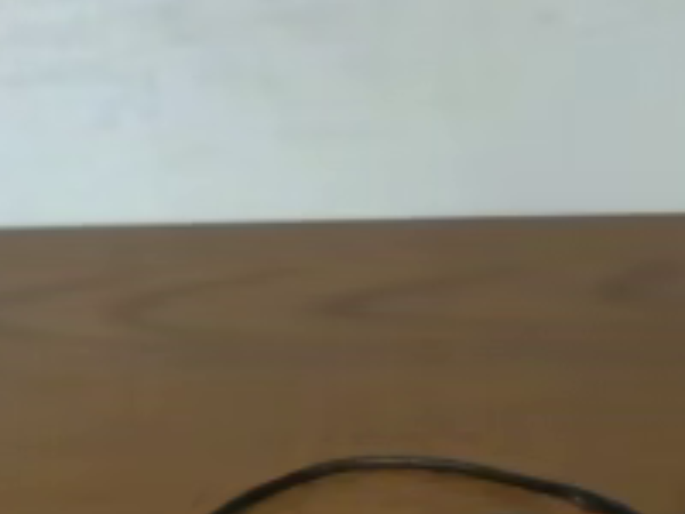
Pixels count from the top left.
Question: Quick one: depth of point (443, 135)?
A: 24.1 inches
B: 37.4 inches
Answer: A: 24.1 inches

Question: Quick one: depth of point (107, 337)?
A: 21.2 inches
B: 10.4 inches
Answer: A: 21.2 inches

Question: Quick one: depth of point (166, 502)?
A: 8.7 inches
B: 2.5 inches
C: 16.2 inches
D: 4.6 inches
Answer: C: 16.2 inches

